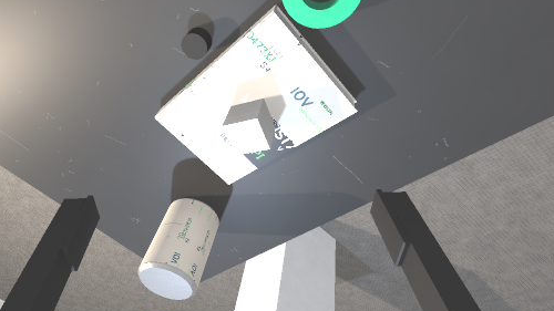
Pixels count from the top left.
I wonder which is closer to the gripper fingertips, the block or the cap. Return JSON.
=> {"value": "block"}
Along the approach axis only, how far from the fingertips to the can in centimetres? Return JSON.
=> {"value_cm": 18.4}
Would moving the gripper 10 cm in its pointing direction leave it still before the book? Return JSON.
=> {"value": true}
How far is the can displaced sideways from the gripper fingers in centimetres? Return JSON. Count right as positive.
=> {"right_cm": -5.9}
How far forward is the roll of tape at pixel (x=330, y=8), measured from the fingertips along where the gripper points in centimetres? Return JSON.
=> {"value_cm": 19.2}
